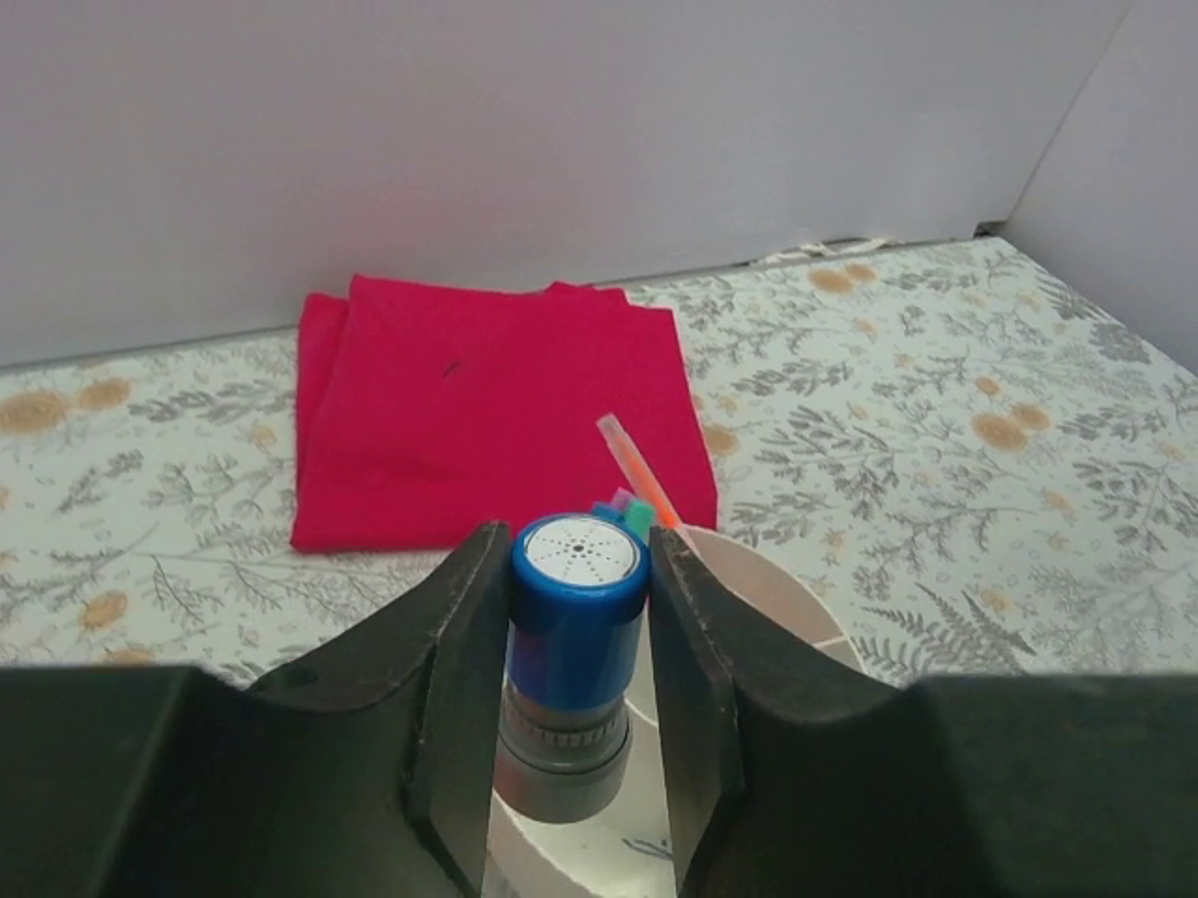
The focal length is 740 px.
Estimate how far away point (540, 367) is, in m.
0.492
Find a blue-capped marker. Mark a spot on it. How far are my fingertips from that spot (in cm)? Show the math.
Where the fingertips would meet: at (577, 544), depth ≈ 14.9 cm
Blue-capped marker: at (581, 569), depth ≈ 12.4 cm
Ahead = object depth - fingertip depth = 12.4 - 14.9 = -2.5 cm
Right of the fingertips ≈ 0.1 cm
Down from the fingertips ≈ 0.1 cm
Straight-line distance = √(ahead² + right² + down²) = √((-2.5)² + 0.1² + 0.1²) = 2.5 cm
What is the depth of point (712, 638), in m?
0.088
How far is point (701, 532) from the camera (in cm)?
31.0
